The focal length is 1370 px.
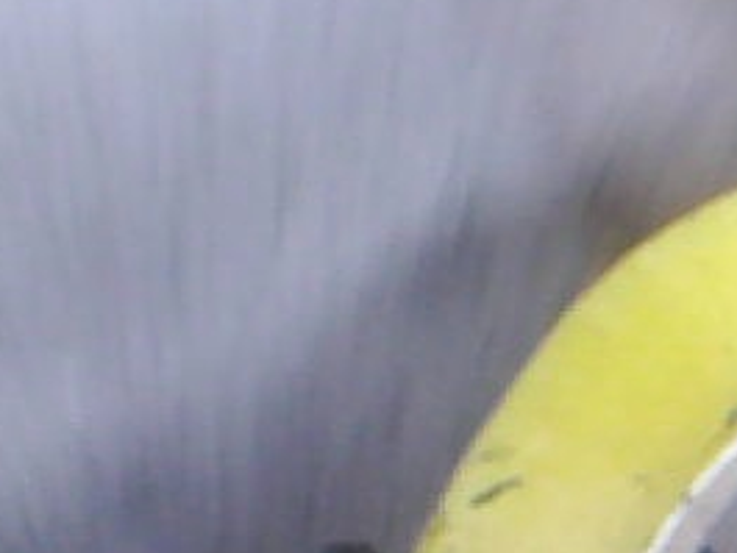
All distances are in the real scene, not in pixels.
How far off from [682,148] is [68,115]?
0.10 m

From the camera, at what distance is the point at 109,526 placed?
0.646ft

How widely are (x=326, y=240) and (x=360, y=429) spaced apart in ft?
0.10

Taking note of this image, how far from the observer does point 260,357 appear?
20.7 centimetres

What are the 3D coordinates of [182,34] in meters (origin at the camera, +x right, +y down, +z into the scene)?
(-0.029, -0.038, 0.224)

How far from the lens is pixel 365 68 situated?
0.738 feet

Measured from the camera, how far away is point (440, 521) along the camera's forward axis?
9.7cm

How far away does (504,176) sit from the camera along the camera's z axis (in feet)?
0.72

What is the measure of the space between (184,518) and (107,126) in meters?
0.06

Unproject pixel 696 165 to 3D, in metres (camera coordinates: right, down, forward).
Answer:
(0.054, -0.018, 0.223)

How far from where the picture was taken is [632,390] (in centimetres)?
9.7

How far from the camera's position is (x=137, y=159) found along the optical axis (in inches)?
8.51

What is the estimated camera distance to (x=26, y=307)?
20.7cm

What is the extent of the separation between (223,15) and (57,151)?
1.37 inches

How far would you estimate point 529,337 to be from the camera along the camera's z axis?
211 mm

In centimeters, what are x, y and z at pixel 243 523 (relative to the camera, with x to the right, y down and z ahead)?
(-1.8, 3.6, 19.8)
